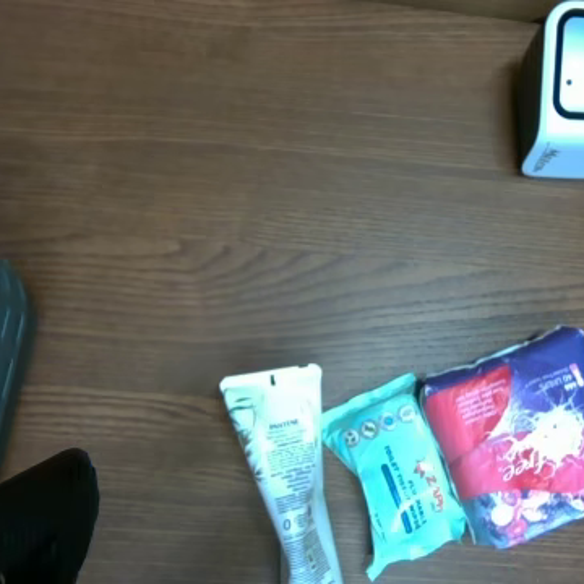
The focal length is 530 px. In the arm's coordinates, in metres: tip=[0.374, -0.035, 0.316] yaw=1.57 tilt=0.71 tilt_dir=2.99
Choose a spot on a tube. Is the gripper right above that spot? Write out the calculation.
Tube: pixel (273, 398)
Where the gripper would land: (310, 437)
Error right in the picture ~ -0.027 m
Error up in the picture ~ 0.027 m
Picture right, in the arm's axes = (cos(yaw), sin(yaw)) = (cos(1.57), sin(1.57)) = (0.001, 1.000)
Picture up, in the arm's axes = (-sin(yaw), cos(yaw)) = (-1.000, 0.001)
Move = error right * picture right + error up * picture up = -0.027 * (0.001, 1.000) + 0.027 * (-1.000, 0.001) = (-0.027, -0.027) m
Target = tip + move = (0.374, -0.035) + (-0.027, -0.027) = (0.347, -0.062) m
Length of the move = sqrt((-0.027)**2 + (-0.027)**2) = 0.038 m
Lined up (within 0.02 m)? 0.038 >= 0.02, so no
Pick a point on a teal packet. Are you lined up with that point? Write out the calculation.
Teal packet: pixel (378, 435)
Where the gripper would land: (310, 437)
Error right in the picture ~ 0.049 m
Error up in the picture ~ 0.002 m
Picture right, in the arm's axes = (cos(yaw), sin(yaw)) = (cos(1.57), sin(1.57)) = (0.001, 1.000)
Picture up, in the arm's axes = (-sin(yaw), cos(yaw)) = (-1.000, 0.001)
Move = error right * picture right + error up * picture up = 0.049 * (0.001, 1.000) + 0.002 * (-1.000, 0.001) = (-0.002, 0.049) m
Target = tip + move = (0.374, -0.035) + (-0.002, 0.049) = (0.372, 0.014) m
Length of the move = sqrt((-0.002)**2 + 0.049**2) = 0.049 m
Lined up (within 0.02 m)? 0.049 >= 0.02, so no
